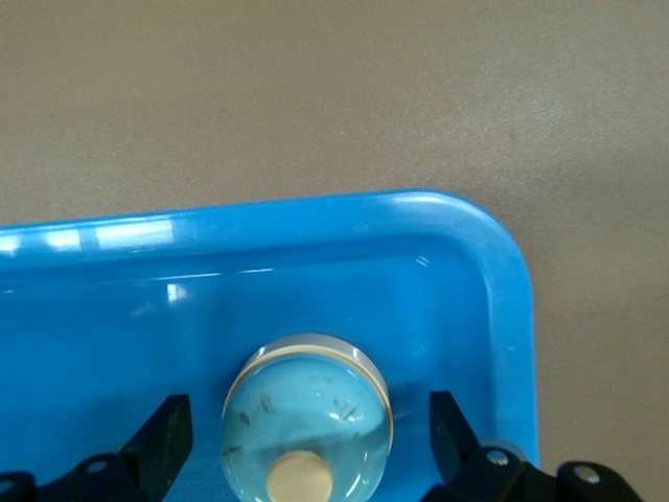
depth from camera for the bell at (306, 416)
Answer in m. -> About 0.126 m.
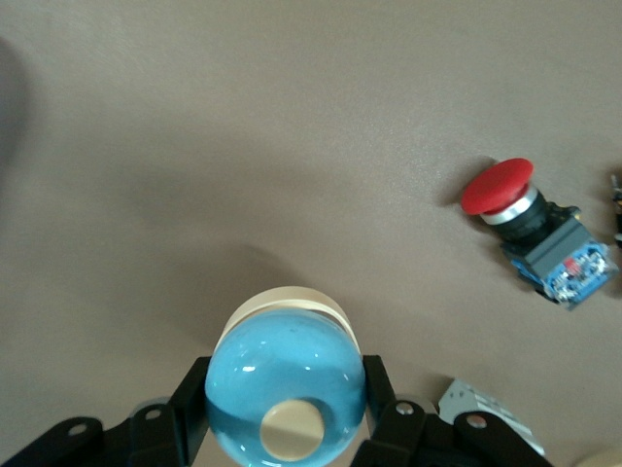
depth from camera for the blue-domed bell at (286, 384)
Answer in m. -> About 0.120 m.
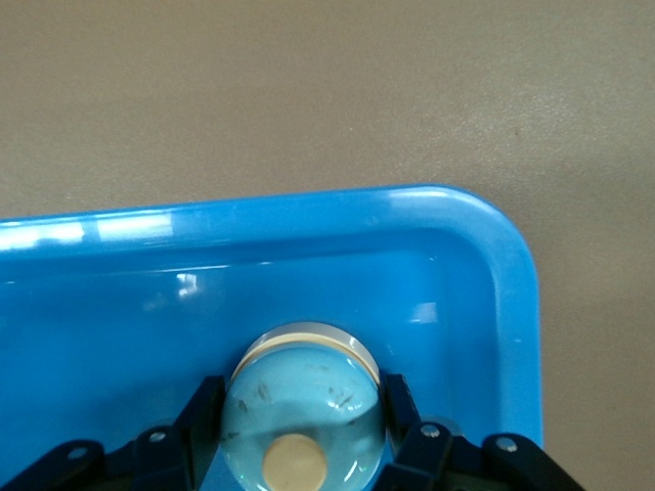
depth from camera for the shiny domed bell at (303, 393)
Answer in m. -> About 0.126 m.
